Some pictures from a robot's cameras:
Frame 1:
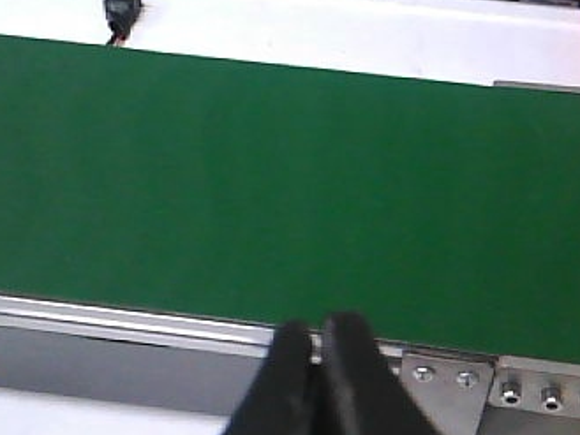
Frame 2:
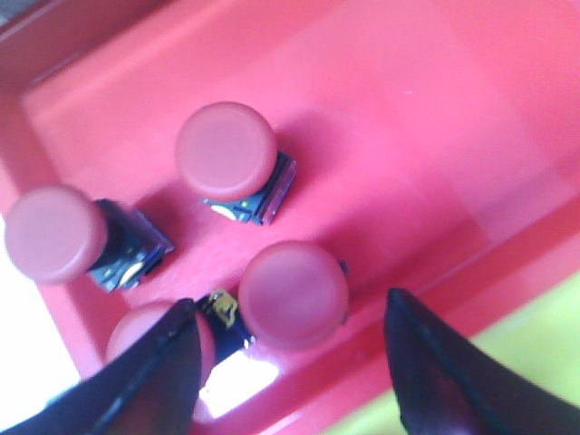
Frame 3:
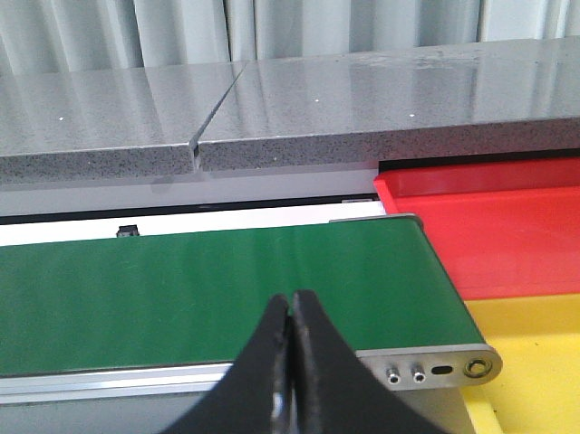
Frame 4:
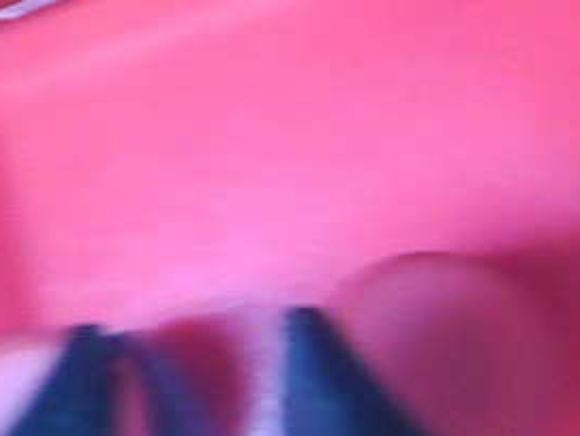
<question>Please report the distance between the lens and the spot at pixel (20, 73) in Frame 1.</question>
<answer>41 cm</answer>
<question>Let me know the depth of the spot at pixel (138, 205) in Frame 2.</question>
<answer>24 cm</answer>
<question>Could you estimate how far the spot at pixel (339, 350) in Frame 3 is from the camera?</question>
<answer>8 cm</answer>
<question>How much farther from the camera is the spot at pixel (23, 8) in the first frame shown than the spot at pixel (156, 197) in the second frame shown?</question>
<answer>32 cm</answer>
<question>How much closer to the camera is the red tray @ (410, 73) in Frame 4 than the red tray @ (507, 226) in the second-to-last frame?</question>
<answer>21 cm</answer>
